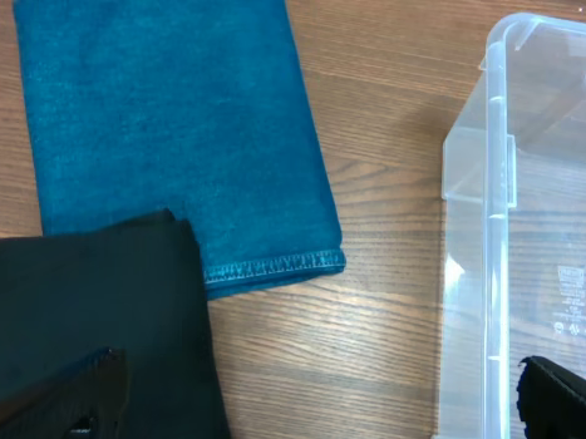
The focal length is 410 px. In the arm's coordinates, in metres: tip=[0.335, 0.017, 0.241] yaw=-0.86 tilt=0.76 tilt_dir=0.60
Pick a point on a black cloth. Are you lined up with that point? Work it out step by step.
Black cloth: pixel (78, 294)
Spot straight below the gripper: (288, 356)
Error right in the picture ≈ -0.137 m
Error up in the picture ≈ 0.037 m
Picture right, in the arm's axes = (cos(yaw), sin(yaw)) = (cos(-0.86), sin(-0.86)) = (0.652, -0.758)
Picture up, in the arm's axes = (-sin(yaw), cos(yaw)) = (0.758, 0.652)
Move = error right · picture right + error up · picture up = -0.137 · (0.652, -0.758) + 0.037 · (0.758, 0.652) = (-0.061, 0.128) m
New position = tip + move = (0.335, 0.017) + (-0.061, 0.128) = (0.274, 0.145) m
Length of the move = √((-0.061)² + 0.128²) = 0.142 m
Lined up (within 0.02 m)? 0.142 ≥ 0.02, so no
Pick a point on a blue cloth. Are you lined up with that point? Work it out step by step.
Blue cloth: pixel (171, 123)
Spot straight below the gripper: (288, 356)
Error right in the picture ≈ -0.100 m
Error up in the picture ≈ 0.176 m
Picture right, in the arm's axes = (cos(yaw), sin(yaw)) = (cos(-0.86), sin(-0.86)) = (0.652, -0.758)
Picture up, in the arm's axes = (-sin(yaw), cos(yaw)) = (0.758, 0.652)
Move = error right · picture right + error up · picture up = -0.100 · (0.652, -0.758) + 0.176 · (0.758, 0.652) = (0.068, 0.191) m
New position = tip + move = (0.335, 0.017) + (0.068, 0.191) = (0.403, 0.208) m
Length of the move = √(0.068² + 0.191²) = 0.203 m
Lined up (within 0.02 m)? 0.203 ≥ 0.02, so no
